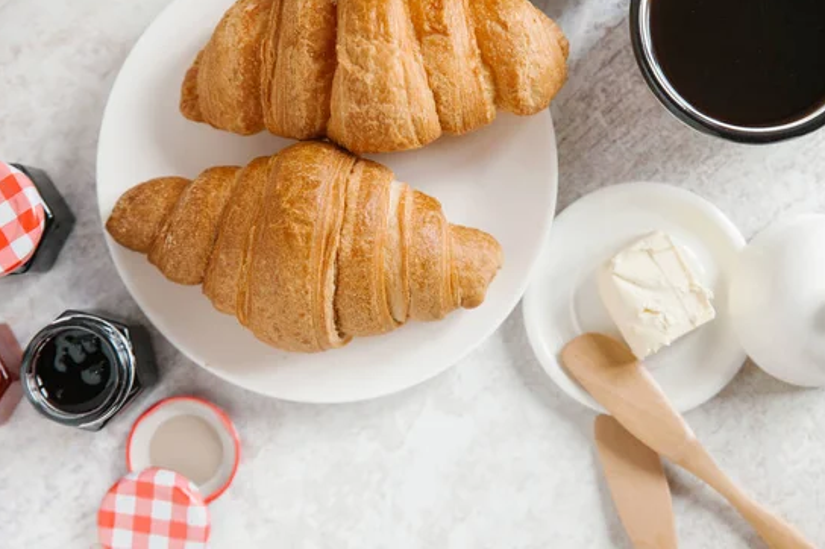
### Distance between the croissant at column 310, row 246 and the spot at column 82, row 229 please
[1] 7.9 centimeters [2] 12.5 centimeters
2

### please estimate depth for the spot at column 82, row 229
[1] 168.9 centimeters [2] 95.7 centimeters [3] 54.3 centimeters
3

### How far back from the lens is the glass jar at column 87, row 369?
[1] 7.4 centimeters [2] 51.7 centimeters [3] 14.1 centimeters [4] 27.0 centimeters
2

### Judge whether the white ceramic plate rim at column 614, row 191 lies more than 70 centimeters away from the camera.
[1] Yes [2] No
2

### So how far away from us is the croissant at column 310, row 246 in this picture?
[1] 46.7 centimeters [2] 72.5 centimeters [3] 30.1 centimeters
1

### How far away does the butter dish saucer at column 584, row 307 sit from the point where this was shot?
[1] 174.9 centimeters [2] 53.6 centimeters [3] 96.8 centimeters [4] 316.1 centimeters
2

